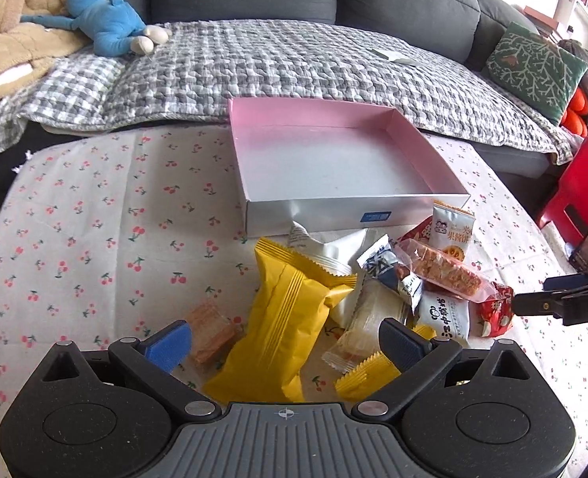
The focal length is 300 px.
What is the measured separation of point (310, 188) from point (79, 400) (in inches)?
11.73

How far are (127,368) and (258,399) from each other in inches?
4.74

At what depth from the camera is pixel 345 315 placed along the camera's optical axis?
21.4 cm

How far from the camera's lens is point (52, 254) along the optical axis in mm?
223

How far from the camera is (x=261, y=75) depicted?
395mm

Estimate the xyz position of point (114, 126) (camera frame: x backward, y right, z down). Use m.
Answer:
(-0.338, -0.250, -0.162)

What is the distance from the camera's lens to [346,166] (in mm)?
360

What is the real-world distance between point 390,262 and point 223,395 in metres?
0.156

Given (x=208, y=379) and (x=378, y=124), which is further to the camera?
(x=378, y=124)

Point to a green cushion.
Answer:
[536, 69]

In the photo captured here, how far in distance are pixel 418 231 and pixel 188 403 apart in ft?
0.893

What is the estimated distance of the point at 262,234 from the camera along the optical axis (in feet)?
0.878

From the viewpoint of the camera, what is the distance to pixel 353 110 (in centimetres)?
40.1

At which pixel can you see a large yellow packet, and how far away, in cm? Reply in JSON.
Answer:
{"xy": [282, 318], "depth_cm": 17.3}

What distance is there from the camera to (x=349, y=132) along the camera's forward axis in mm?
416

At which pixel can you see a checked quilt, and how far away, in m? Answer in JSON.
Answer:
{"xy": [287, 55], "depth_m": 0.444}

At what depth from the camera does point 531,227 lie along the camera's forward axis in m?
0.372

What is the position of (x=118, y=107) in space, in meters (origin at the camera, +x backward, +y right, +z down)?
(-0.348, -0.257, -0.197)

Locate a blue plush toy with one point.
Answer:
[105,20]

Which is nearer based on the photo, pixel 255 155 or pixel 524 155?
pixel 255 155

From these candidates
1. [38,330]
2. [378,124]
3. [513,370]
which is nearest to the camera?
[513,370]

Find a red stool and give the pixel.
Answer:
[576, 190]
